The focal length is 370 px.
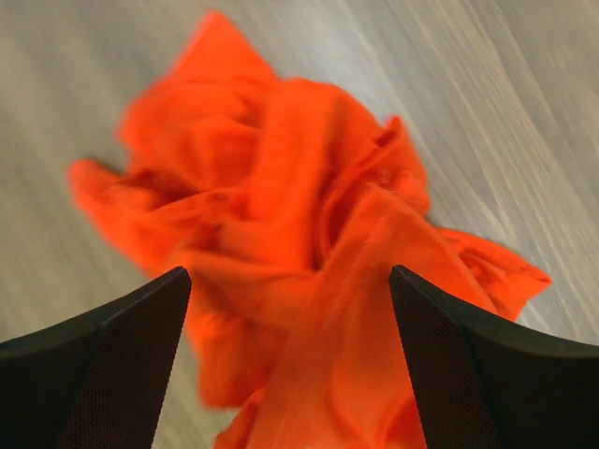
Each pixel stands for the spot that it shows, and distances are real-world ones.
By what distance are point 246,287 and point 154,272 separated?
9.9 cm

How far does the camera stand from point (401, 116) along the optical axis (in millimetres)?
217

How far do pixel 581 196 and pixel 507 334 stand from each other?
169 mm

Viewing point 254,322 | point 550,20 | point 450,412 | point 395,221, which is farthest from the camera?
point 550,20

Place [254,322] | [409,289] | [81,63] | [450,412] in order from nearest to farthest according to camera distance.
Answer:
[450,412] → [409,289] → [254,322] → [81,63]

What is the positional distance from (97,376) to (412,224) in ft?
0.387

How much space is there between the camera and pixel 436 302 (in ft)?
0.337

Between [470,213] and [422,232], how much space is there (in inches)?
3.13

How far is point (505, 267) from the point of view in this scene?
20.9 cm

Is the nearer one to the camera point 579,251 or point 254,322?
point 254,322

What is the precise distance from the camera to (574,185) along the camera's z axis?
20.2 centimetres

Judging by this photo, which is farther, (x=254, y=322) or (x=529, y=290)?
(x=529, y=290)

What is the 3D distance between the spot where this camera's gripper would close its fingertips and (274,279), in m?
0.010

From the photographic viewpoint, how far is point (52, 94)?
0.270 metres

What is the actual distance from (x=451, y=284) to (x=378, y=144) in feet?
0.240

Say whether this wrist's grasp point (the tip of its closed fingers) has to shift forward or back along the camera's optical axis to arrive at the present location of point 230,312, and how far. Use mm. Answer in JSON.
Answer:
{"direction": "forward", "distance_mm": 21}

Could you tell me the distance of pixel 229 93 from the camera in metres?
0.210

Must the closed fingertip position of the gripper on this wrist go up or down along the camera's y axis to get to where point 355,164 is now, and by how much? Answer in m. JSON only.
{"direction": "up", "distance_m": 0.049}

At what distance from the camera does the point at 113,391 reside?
9.1 centimetres

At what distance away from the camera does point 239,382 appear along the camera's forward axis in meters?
0.173

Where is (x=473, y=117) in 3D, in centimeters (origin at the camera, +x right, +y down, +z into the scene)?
(9.8, -6.3, 20.9)

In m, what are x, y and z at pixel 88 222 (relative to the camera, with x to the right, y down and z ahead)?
(-0.159, -0.004, 0.274)

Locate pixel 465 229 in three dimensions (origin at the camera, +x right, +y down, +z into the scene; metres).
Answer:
(0.096, 0.001, 0.216)

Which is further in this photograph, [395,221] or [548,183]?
[548,183]

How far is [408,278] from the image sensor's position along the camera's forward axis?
0.427ft

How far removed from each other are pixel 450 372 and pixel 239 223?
109 mm

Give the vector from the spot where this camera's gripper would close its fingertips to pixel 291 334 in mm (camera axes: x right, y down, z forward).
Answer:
(1, 24, -1)
